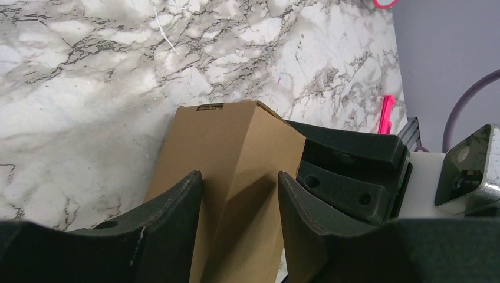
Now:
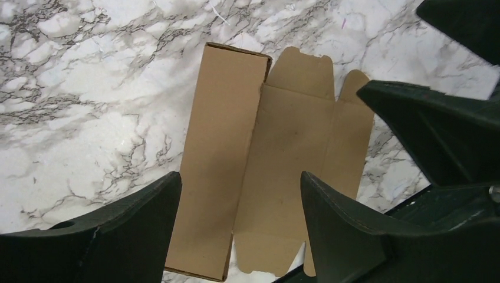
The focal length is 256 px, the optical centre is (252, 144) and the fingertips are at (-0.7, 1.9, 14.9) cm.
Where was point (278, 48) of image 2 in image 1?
[226, 93]
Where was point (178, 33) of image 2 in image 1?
[107, 46]
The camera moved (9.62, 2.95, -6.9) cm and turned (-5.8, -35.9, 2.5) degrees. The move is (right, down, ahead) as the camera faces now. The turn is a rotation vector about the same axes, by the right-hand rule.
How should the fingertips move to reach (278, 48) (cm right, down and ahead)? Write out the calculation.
Same point in image 1: (226, 93)
Lens distortion: small
Without the rotation = (226, 93) rotated by (5.8, 35.9, -2.5) degrees = (399, 52)
Shift in x = 399 - 278 = 121 px
Pixels from centre = 399 - 252 = 147 px
Depth = (focal length * move right - pixels from centre * move ahead) / shift = (256 * 9.62 - 147 * (-6.9)) / 121 = (2462.72 - (-1014.3)) / 121 = 3477.02 / 121 = 28.7 cm
Right of the camera = (x - centre x) * depth / focal length = (278 - 252) * 28.7 / 256 = 2.9 cm
Down from the camera = (y - centre y) * depth / focal length = (48 - 144) * 28.7 / 256 = -10.8 cm
From the fingertips = (right, down, depth) - fingertips = (2.9, -10.8, 28.7) - (-0.7, 1.9, 14.9) = (3.6, -12.7, 13.8) cm
Would the fingertips close on that exact spot? no
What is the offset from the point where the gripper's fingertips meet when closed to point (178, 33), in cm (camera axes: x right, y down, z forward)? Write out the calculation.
Same point in image 1: (107, 46)
Lens distortion: small
Without the rotation = (107, 46) rotated by (5.8, 35.9, -2.5) degrees = (275, 32)
Shift in x = 275 - 178 = 97 px
Pixels from centre = 275 - 252 = 23 px
Depth = (focal length * move right - pixels from centre * move ahead) / shift = (256 * 9.62 - 23 * (-6.9)) / 97 = (2462.72 - (-158.7)) / 97 = 2621.42 / 97 = 27.0 cm
Right of the camera = (x - centre x) * depth / focal length = (178 - 252) * 27.0 / 256 = -7.8 cm
Down from the camera = (y - centre y) * depth / focal length = (33 - 144) * 27.0 / 256 = -11.7 cm
From the fingertips = (right, down, depth) - fingertips = (-7.8, -11.7, 27.0) - (-0.7, 1.9, 14.9) = (-7.1, -13.6, 12.1) cm
Would the fingertips close on that exact spot? no
